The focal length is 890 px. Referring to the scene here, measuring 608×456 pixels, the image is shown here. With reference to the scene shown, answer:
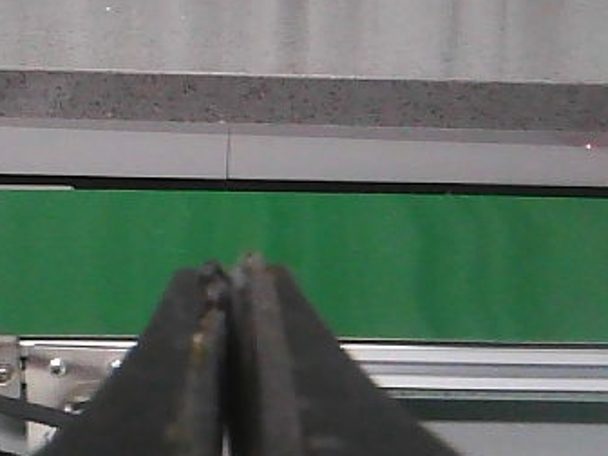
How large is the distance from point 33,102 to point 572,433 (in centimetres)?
41.9

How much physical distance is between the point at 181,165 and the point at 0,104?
0.144 meters

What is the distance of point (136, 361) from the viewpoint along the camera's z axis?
9.4 centimetres

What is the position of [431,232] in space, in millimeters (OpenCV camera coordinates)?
(66, 2, 476)

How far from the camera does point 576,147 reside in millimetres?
695

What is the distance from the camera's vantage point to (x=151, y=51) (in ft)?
2.244

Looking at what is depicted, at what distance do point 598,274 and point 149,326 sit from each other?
0.376 m

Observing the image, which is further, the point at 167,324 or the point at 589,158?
the point at 589,158

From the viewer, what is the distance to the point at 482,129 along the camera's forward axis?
2.223 ft

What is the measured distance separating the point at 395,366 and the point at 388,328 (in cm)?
1.6

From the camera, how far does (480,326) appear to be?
0.396 meters

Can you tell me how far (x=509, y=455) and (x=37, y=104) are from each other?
40.4 cm

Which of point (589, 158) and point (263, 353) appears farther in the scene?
point (589, 158)

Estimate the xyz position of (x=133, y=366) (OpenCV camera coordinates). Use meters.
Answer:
(-0.018, 0.014, 0.093)

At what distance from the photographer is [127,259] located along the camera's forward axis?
1.418ft

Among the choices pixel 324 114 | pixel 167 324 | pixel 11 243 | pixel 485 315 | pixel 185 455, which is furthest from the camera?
pixel 324 114

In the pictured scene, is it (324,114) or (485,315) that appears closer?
(485,315)

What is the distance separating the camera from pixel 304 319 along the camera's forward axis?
0.104 meters

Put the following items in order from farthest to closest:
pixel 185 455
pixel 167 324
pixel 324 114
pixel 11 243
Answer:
pixel 324 114 > pixel 11 243 > pixel 167 324 > pixel 185 455

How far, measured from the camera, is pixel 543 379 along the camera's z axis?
39.3cm

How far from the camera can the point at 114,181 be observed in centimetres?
68.1

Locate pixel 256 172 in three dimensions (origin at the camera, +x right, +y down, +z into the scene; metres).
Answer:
(-0.037, -0.043, 0.688)

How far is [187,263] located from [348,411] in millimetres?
353
